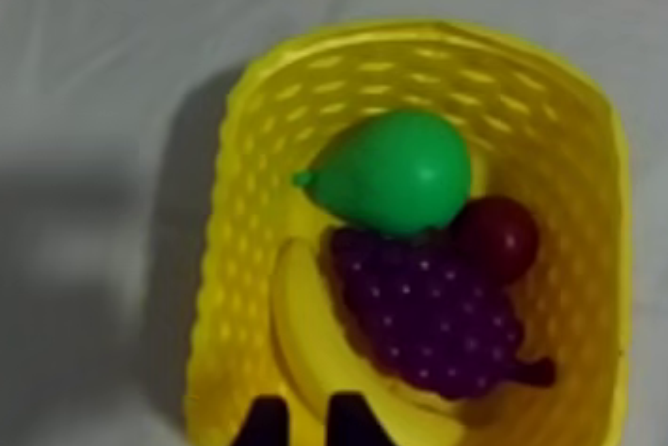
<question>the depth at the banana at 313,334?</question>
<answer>0.380 metres</answer>
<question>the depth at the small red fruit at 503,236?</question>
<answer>0.373 metres</answer>
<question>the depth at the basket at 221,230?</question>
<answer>0.325 metres</answer>
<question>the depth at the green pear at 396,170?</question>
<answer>0.377 metres</answer>
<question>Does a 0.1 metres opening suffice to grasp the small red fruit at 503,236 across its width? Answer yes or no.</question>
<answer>yes</answer>
